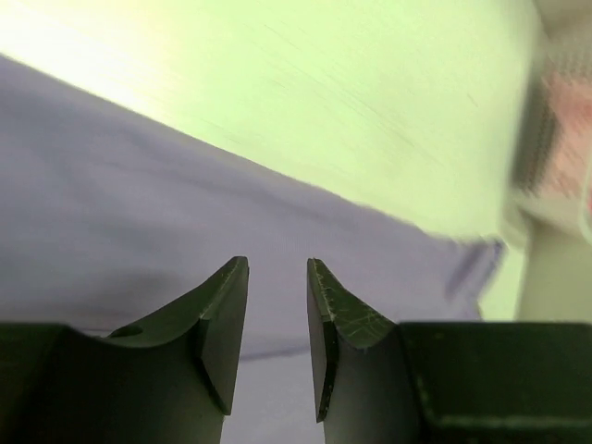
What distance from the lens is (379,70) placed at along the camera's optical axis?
31.3 cm

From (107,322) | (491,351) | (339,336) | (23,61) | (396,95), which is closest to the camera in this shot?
(491,351)

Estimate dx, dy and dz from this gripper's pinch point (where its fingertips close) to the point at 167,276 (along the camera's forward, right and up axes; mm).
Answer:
(55, -63, -12)

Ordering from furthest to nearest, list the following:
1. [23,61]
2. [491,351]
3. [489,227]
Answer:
[489,227] → [23,61] → [491,351]

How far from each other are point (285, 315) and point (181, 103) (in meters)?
0.163

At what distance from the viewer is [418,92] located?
1.183ft

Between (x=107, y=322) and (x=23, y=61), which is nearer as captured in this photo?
(x=23, y=61)

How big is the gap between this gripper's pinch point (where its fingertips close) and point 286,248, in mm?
114

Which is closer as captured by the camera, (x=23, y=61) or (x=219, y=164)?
(x=23, y=61)

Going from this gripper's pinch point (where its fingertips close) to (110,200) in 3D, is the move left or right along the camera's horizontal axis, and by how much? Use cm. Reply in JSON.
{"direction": "left", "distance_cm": 8.3}

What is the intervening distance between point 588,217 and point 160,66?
609mm

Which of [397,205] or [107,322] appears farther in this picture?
[397,205]

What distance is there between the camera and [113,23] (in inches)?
6.68

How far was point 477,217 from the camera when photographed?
1.658ft

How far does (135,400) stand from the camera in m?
0.053

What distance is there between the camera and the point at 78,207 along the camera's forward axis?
16.9 centimetres

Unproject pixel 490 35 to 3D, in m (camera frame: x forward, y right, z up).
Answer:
(0.458, 0.257, 0.242)

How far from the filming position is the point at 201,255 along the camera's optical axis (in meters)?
0.217

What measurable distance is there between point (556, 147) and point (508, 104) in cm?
9.9

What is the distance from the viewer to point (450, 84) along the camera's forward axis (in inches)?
15.84

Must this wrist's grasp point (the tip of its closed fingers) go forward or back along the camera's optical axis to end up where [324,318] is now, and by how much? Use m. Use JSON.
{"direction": "back", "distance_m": 0.065}

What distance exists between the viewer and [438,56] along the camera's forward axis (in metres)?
0.378

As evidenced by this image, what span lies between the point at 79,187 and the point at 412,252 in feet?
1.062

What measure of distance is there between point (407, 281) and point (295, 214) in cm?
19.0

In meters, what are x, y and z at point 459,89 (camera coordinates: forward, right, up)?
(0.419, 0.198, 0.159)

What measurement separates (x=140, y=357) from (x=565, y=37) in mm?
744

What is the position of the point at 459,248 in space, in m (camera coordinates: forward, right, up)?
(0.475, 0.224, -0.030)
